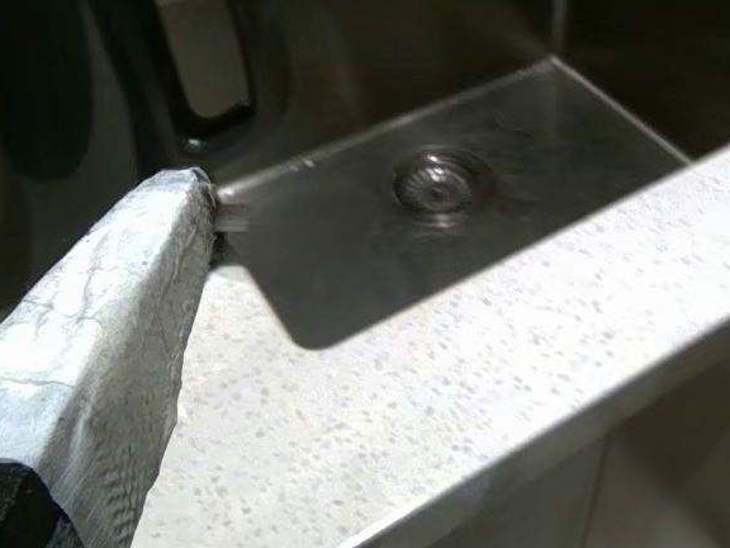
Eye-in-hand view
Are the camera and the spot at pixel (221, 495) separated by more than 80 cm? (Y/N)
N
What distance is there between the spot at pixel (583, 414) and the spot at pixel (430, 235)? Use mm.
approximately 398 mm
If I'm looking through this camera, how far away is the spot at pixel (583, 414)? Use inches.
approximately 15.4 in
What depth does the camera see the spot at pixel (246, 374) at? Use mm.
approximately 421 mm
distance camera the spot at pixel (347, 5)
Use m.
approximately 0.755 m
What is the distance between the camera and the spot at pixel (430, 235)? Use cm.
approximately 77.4 cm
